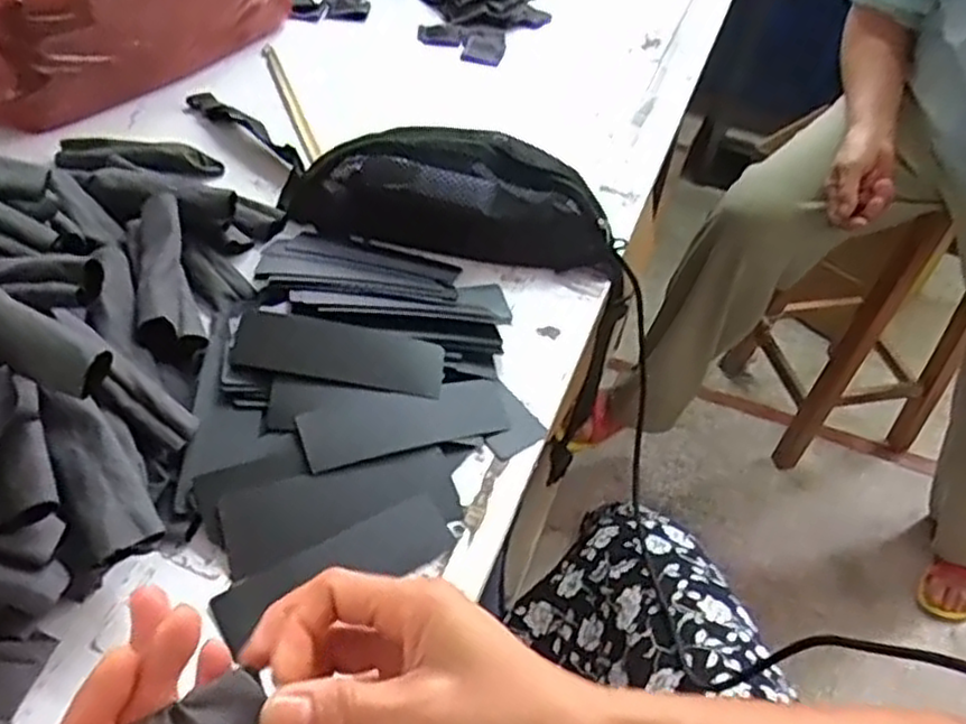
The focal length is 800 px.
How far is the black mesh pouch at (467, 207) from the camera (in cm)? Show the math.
Edge pixels: (283, 188), (615, 251)
Real size ≈ 29.6 cm
Apparent size = √((615 - 283)² + (251 - 188)²) = 338 px
Distance = focal length × real size / apparent size = 800 × 29.6 / 338 = 70.1 cm
